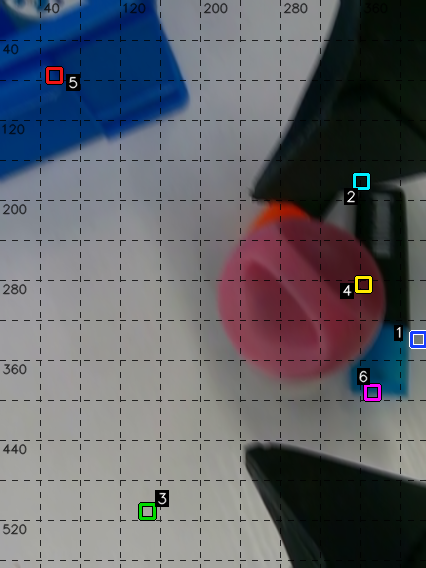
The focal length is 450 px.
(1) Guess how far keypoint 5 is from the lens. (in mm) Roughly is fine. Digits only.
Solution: 211
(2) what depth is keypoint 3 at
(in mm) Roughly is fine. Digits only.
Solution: 220
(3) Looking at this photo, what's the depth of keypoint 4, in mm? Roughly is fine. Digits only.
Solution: 106
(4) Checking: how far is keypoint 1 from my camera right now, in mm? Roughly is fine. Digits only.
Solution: 220
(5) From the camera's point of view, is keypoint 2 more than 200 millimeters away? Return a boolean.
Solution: False
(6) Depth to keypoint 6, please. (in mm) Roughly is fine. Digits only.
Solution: 207
